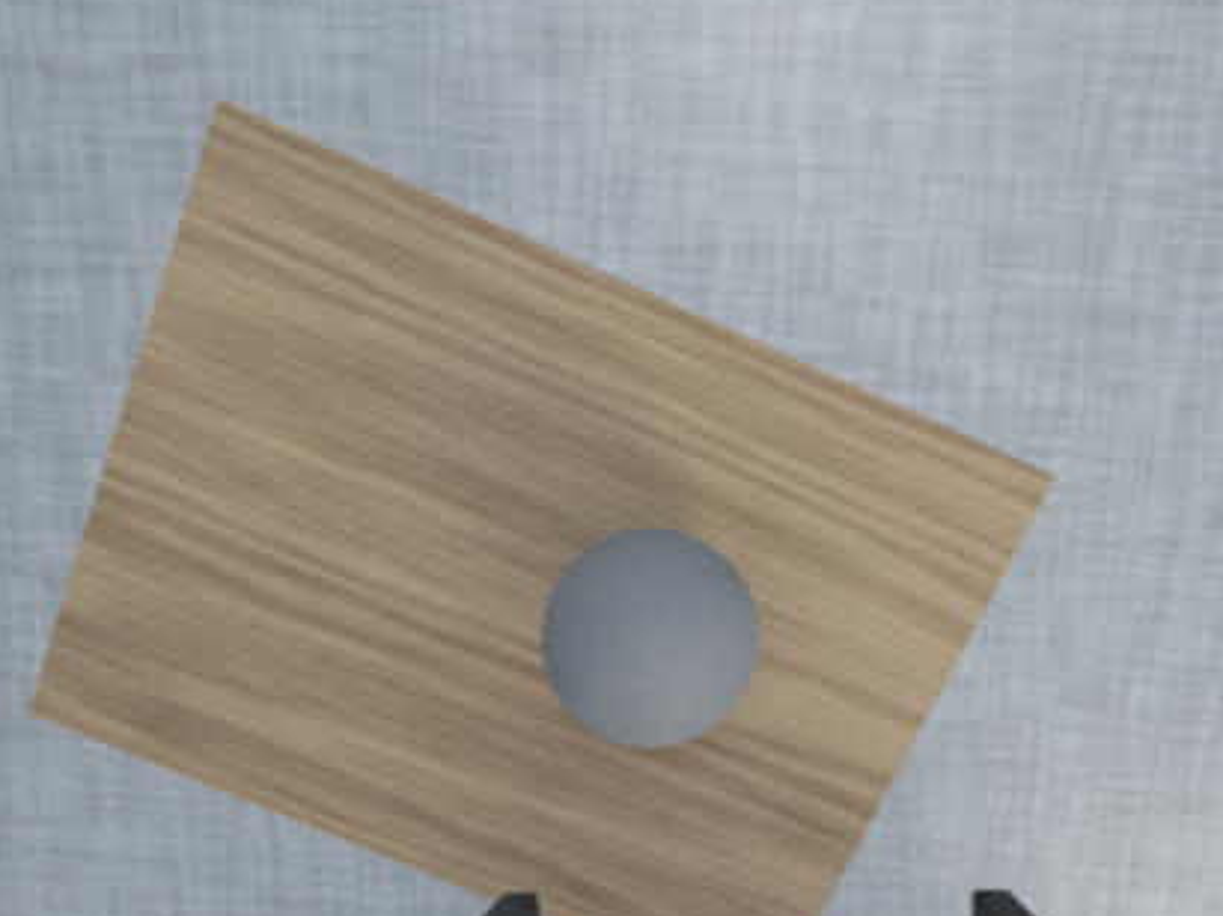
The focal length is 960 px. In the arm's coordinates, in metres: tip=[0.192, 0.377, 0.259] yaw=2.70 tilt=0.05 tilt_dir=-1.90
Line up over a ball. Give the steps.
Ball: at (650, 637)
Going straight down, the gripper lands at: (751, 502)
Error right in the image: about -0.028 m
Error up in the image: about -0.022 m
Image right, in the arm's axes = (cos(yaw), sin(yaw)) = (cos(2.70), sin(2.70)) = (-0.904, 0.427)
Image up, in the arm's axes = (-sin(yaw), cos(yaw)) = (-0.427, -0.904)
Move = error right * image right + error up * image up = -0.028 * (-0.904, 0.427) + (-0.022) * (-0.427, -0.904) = (0.035, 0.008) m
Goal = tip + move = (0.192, 0.377) + (0.035, 0.008) = (0.227, 0.385) m
Length of the move = sqrt(0.035^2 + 0.008^2) = 0.036 m
Lined up to begin with (within 0.02 m)? 0.036 >= 0.02, so no
